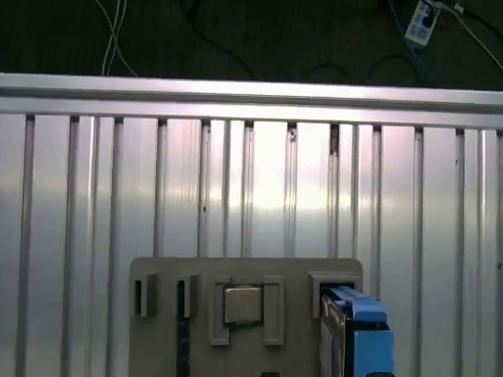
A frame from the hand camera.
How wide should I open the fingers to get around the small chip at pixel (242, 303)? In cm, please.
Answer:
3.3 centimeters
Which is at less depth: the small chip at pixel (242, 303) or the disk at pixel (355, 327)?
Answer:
the disk
